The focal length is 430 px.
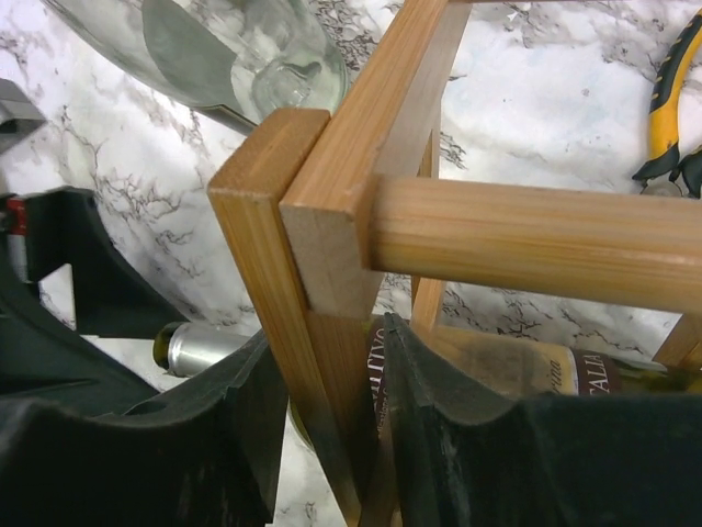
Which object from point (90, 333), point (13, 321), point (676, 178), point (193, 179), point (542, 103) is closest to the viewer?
point (13, 321)

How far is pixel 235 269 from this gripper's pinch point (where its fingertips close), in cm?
19.3

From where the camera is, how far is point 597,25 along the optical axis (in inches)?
9.85

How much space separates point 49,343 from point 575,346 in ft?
0.919

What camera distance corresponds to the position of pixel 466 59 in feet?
0.891

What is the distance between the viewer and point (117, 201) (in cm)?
35.4

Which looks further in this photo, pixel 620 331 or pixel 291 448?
pixel 291 448

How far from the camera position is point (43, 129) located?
37.5 centimetres

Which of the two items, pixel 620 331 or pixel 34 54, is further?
pixel 34 54

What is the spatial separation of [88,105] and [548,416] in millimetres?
433

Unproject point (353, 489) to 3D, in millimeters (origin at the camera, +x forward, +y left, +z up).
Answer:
(108, 0, -56)

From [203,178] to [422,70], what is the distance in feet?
0.956

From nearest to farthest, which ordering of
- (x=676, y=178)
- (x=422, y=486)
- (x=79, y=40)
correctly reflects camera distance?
(x=422, y=486) → (x=676, y=178) → (x=79, y=40)

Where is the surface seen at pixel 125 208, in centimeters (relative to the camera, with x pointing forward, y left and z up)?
(35.1, 18.8, 4.8)

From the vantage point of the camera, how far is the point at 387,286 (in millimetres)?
290

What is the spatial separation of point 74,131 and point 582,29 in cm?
39.4

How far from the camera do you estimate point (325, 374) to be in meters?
0.072

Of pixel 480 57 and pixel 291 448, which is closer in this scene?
pixel 480 57

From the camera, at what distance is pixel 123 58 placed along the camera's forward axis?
162 millimetres

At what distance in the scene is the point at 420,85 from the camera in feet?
0.225

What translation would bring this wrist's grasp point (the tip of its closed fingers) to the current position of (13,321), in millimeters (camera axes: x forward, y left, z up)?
(34, 141, -4)

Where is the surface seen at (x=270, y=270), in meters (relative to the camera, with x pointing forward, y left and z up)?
(0.054, 0.011, 0.000)

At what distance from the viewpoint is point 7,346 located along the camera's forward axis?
0.625ft

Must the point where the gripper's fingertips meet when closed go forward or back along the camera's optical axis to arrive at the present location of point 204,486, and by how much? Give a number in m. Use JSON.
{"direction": "back", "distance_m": 0.087}

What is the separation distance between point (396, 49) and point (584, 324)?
0.237m

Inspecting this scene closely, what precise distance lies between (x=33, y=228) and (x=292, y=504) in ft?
0.819

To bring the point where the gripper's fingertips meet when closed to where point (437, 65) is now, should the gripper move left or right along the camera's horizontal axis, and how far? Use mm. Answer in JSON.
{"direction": "right", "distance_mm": 22}
